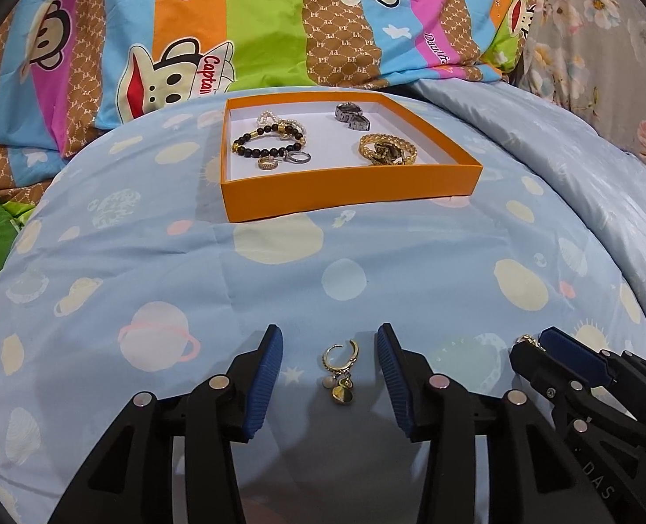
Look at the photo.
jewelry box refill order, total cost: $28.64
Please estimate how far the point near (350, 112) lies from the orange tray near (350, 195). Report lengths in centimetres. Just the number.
17.9
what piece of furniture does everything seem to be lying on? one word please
bed
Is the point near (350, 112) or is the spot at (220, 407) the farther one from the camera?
point near (350, 112)
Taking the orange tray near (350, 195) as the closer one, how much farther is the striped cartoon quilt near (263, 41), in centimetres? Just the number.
16.8
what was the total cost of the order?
it was $28.64
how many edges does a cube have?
a cube has 12 edges.
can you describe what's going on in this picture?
a black gripper with blue pads on its fingertips is reaching toward a small gold hoop with dangling charms on a light blue, planet-patterned sheet. behind it is a shallow orange box with a white inside, holding rings and bracelets. a colorful cartoon-print cover is bunched up at the back, and part of another gripper shows on the right.
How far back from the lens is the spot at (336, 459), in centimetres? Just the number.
9.0
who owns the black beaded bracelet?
i can't tell who owns it from a photo.
